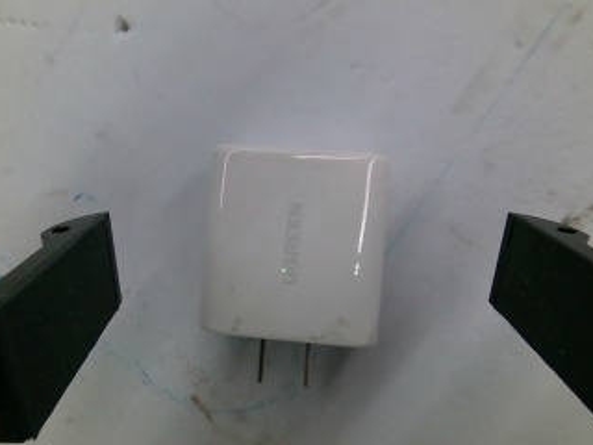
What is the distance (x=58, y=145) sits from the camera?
122 millimetres

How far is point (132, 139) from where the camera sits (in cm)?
12.2

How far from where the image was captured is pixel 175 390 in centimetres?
12.0

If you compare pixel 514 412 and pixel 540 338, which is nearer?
pixel 540 338

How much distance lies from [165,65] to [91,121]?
0.029m

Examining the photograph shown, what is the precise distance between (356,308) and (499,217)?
58 millimetres

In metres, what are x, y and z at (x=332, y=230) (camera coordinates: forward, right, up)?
(0.095, 0.008, -0.002)

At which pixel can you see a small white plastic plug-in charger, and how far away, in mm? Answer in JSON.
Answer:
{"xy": [293, 245], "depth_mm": 95}

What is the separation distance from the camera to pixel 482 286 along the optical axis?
0.399 feet

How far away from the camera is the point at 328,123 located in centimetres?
12.3

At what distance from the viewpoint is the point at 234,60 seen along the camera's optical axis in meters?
0.123

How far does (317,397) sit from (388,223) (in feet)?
0.184

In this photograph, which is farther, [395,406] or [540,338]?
[395,406]

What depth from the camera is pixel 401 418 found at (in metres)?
0.120

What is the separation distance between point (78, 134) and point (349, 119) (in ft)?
0.279

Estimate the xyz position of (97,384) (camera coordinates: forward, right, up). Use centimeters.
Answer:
(11.9, -6.2, -5.0)

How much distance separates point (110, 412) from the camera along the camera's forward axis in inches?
4.70
